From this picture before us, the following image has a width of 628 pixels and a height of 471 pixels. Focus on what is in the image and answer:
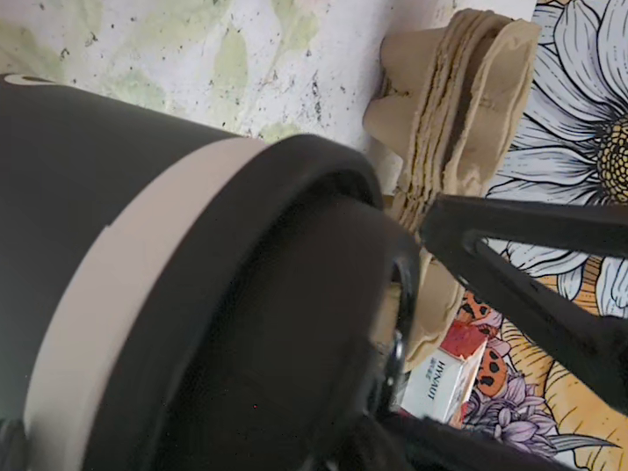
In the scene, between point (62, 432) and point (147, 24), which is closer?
point (62, 432)

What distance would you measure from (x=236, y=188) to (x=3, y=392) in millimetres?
56

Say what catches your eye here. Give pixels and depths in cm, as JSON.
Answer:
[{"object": "black lid", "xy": [233, 340], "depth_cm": 8.9}]

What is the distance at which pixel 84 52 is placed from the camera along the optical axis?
18.3cm

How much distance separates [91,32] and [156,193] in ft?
0.376

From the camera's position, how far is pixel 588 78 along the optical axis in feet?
2.407

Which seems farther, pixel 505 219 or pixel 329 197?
pixel 505 219

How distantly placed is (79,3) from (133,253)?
12.1cm

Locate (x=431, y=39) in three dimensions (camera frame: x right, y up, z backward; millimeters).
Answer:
(67, 110, -357)

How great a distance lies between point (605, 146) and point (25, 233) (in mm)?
741

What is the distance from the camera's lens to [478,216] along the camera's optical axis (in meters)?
0.170

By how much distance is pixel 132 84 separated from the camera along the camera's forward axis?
208 mm

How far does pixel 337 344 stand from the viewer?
0.093 metres

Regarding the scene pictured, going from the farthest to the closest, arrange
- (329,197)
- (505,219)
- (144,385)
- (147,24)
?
(147,24), (505,219), (329,197), (144,385)

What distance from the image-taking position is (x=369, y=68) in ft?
1.226

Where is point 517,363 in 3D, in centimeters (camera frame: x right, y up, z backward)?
(23.1, -13.3, -81.6)

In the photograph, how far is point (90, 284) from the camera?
0.091 m

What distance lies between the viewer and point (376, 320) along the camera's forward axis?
0.100 m
